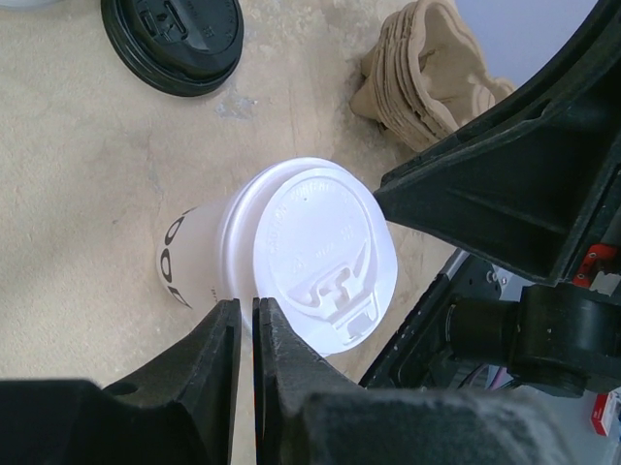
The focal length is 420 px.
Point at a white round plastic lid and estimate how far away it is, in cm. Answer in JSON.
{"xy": [325, 262], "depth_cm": 17.3}
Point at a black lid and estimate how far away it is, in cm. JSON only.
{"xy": [177, 38], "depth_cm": 24.4}
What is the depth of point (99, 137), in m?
0.238
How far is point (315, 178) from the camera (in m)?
0.172
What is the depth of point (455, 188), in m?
0.170
